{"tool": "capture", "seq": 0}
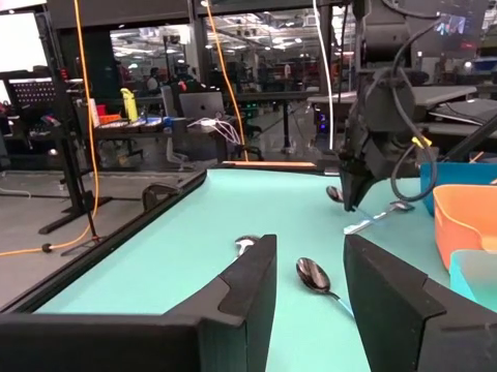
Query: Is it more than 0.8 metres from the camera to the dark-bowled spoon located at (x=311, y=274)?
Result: No
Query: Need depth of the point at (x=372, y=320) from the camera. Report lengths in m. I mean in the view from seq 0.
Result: ~0.08 metres
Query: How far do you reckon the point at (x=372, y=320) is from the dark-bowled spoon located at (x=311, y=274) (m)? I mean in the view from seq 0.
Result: ~0.32 metres
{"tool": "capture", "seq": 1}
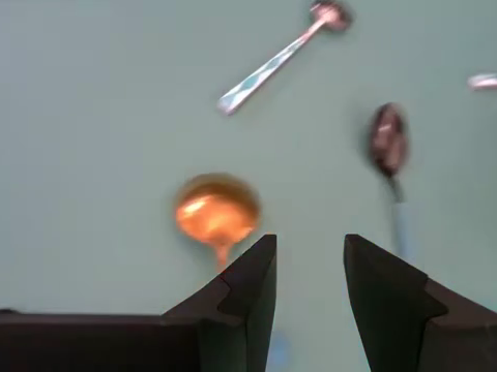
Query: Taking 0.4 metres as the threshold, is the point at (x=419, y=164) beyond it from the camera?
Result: No
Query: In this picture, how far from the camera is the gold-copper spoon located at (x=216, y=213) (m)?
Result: ~0.21 metres
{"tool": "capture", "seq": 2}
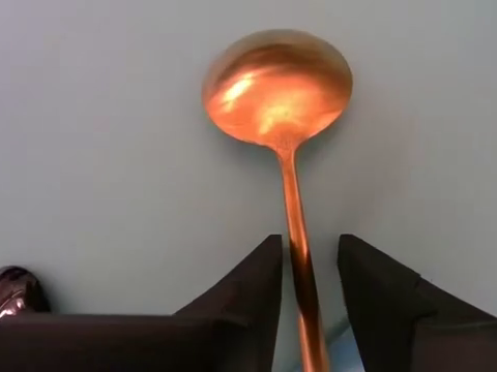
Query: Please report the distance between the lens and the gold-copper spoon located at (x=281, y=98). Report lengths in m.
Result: ~0.10 metres
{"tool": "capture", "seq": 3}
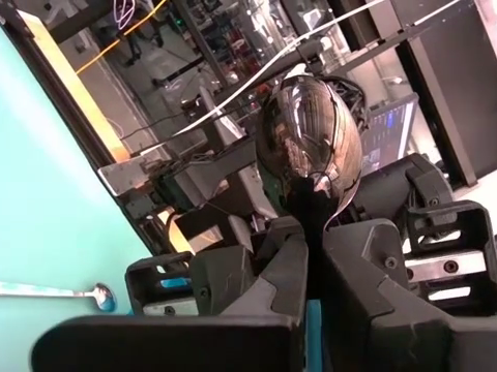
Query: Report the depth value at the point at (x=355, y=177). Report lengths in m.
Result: ~0.11 metres
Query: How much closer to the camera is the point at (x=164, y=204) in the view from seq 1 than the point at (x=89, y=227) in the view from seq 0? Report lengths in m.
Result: 2.47 metres
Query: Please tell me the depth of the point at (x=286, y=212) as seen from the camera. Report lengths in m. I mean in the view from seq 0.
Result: ~0.60 metres
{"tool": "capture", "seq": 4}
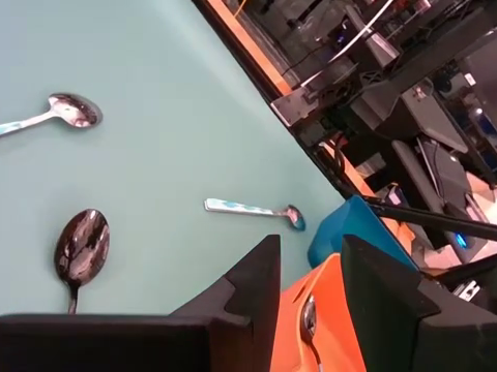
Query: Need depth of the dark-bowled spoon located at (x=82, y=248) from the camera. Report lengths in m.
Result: ~0.25 metres
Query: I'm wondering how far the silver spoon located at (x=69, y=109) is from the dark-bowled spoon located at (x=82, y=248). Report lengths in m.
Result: ~0.13 metres
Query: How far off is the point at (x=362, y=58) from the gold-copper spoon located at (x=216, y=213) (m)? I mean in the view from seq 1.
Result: ~0.20 metres
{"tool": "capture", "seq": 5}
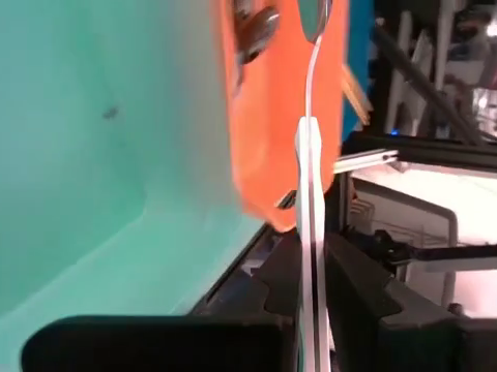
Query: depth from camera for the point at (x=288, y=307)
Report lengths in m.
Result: ~0.06 metres
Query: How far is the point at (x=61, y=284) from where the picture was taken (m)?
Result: ~0.20 metres
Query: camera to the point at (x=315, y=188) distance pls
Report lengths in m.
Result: ~0.11 metres
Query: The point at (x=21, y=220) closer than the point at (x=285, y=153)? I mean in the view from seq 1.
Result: Yes
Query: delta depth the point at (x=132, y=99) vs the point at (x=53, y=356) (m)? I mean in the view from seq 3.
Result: ~3.32 metres
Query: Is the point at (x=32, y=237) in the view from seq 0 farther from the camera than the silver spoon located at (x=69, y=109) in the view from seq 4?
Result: Yes
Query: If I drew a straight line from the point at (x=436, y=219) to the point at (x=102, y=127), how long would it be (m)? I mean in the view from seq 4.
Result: ~0.49 metres
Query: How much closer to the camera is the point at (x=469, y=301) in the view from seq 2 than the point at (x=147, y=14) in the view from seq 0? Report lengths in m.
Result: 3.38 metres
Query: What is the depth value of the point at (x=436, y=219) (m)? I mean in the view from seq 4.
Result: ~0.52 metres
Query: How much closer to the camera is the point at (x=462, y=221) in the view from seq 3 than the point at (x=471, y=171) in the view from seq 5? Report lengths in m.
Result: 0.32 metres
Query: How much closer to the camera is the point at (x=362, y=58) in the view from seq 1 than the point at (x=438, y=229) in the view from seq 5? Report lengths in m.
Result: 0.84 metres
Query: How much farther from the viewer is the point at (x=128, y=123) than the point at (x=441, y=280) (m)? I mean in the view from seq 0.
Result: ~1.97 metres
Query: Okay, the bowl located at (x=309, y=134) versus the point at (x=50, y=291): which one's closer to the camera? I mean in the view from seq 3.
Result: The bowl located at (x=309, y=134)
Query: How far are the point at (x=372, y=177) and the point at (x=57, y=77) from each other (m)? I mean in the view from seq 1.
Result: ~0.24 metres
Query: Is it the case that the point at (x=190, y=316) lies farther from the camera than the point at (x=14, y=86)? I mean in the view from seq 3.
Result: No
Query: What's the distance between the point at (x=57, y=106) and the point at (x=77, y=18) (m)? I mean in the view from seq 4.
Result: ~0.15 metres
